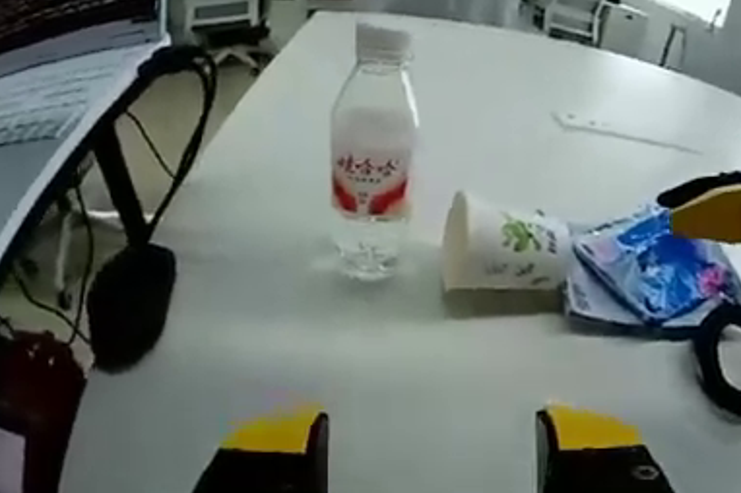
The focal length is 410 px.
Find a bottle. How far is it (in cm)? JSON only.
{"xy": [375, 107], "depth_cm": 20.9}
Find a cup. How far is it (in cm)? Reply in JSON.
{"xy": [495, 249], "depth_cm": 25.9}
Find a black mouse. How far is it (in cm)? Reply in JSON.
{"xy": [130, 295], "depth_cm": 22.3}
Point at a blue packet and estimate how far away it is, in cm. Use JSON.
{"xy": [664, 276], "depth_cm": 31.0}
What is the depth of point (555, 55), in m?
0.862
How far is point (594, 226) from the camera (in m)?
0.359
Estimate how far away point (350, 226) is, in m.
0.258
